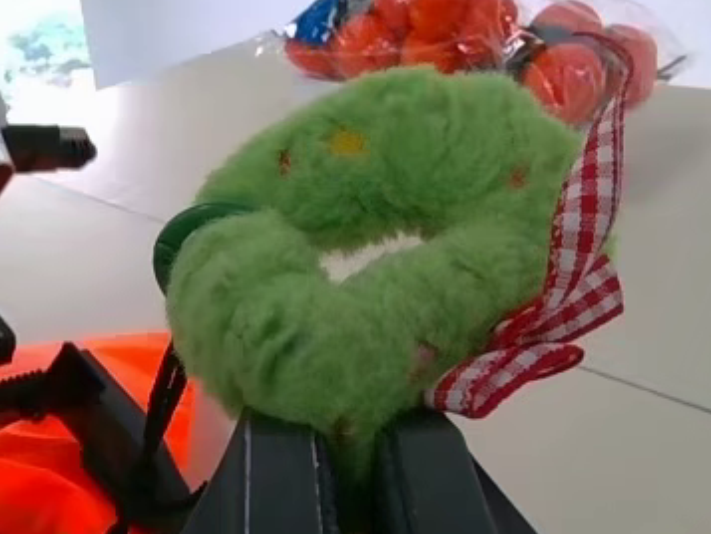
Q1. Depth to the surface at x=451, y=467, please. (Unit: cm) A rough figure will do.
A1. Roughly 7 centimeters

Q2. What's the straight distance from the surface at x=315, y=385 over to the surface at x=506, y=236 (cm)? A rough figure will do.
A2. Roughly 3 centimeters

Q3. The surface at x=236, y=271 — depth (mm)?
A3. Roughly 92 millimeters

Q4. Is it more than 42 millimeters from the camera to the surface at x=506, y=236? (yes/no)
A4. Yes

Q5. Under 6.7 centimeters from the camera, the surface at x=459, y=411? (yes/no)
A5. No

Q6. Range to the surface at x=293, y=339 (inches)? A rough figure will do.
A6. Roughly 3 inches

